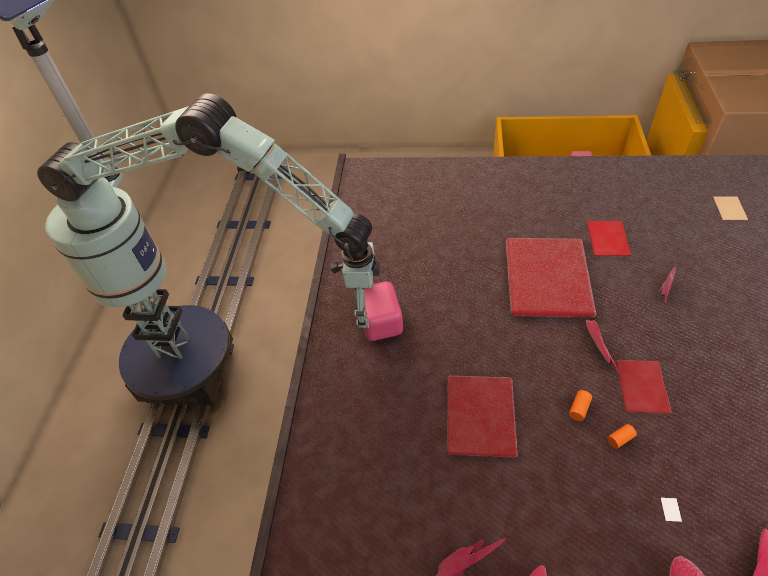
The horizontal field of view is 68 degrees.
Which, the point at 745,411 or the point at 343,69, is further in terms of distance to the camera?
the point at 343,69

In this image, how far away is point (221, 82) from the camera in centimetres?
357.3

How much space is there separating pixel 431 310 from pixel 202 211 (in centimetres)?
211.6

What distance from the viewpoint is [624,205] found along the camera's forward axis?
225.0 centimetres

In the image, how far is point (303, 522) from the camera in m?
1.56

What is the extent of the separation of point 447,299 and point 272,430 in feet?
3.59

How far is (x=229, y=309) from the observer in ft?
9.81

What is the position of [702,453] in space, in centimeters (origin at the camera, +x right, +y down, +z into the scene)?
(89.0, 46.2, 159.8)

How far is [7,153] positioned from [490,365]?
220.0 cm

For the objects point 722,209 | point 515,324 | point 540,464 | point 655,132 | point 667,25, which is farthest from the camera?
point 655,132

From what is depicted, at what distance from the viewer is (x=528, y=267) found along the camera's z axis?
2044 mm

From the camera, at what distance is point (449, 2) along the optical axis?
3.08 m

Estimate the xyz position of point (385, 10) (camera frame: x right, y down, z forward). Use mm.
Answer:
(8, -1527, 3147)

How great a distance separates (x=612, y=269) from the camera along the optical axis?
2046 mm

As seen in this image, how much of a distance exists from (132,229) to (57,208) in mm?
278

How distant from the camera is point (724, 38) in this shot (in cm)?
311.2

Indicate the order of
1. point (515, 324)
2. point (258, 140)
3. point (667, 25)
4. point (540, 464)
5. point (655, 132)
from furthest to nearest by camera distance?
point (655, 132)
point (667, 25)
point (515, 324)
point (540, 464)
point (258, 140)

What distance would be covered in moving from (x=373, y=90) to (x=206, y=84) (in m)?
1.05

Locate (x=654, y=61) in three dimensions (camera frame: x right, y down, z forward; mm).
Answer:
(1534, -1284, 3243)

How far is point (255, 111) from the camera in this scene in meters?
3.72

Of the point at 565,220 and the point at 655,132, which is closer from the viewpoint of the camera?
the point at 565,220

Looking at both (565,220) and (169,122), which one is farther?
(565,220)

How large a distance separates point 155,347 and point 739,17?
3377 millimetres
